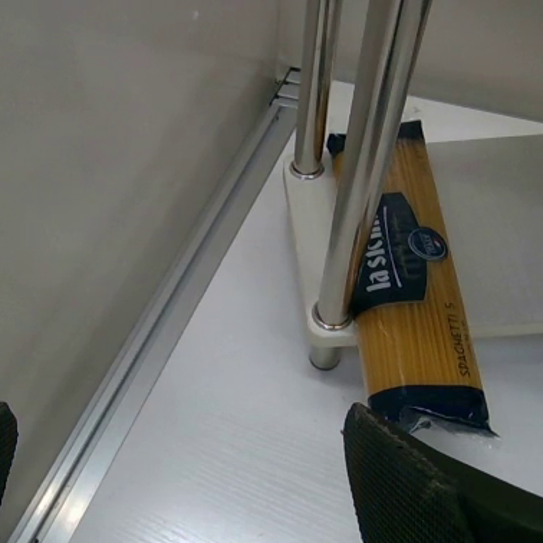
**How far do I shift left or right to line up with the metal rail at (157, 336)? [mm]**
left by 33mm

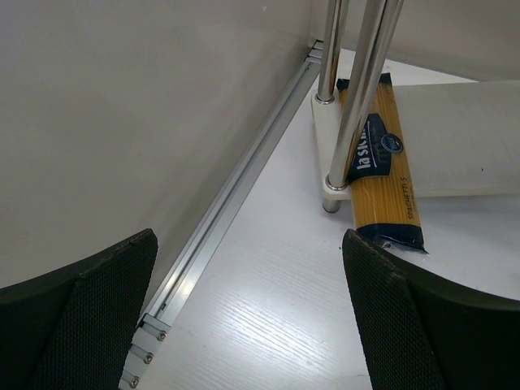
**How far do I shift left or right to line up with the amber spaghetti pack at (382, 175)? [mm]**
right by 154mm

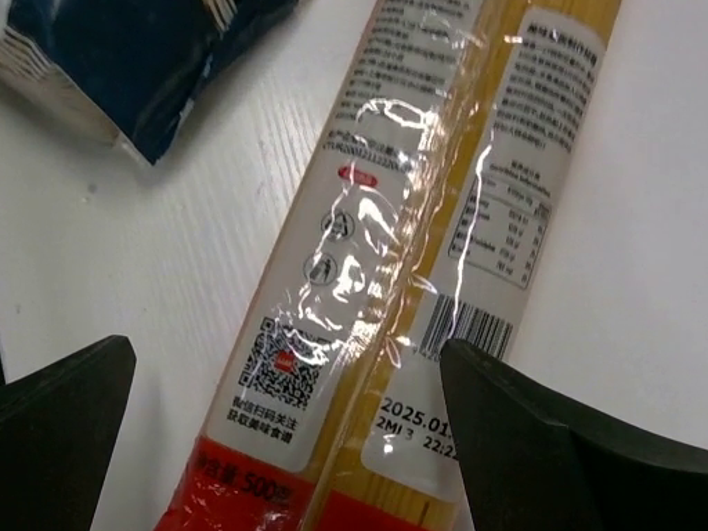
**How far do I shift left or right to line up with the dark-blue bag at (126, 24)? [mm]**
left by 48mm

